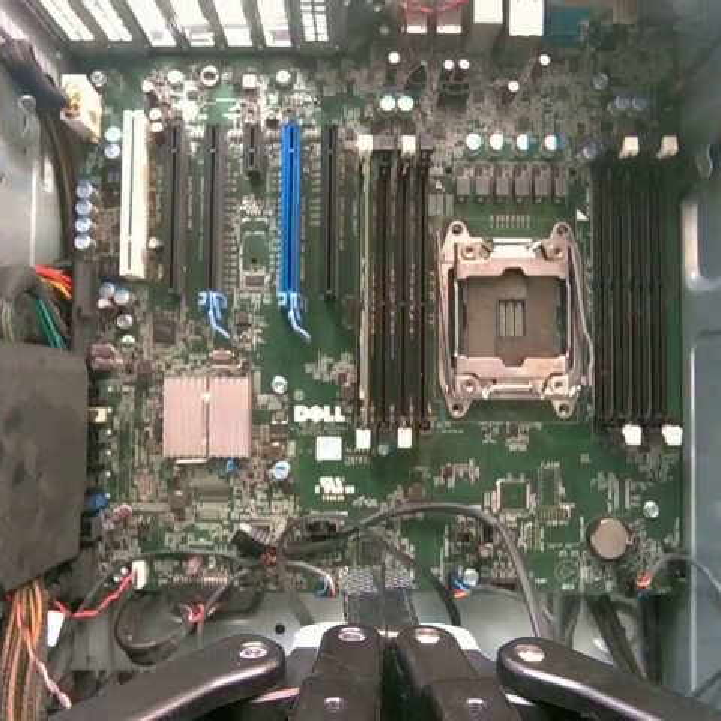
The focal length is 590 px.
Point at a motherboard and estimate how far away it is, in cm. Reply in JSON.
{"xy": [386, 266], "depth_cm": 31.5}
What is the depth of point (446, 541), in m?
0.312
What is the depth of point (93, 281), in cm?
30.9
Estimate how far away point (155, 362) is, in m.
0.316
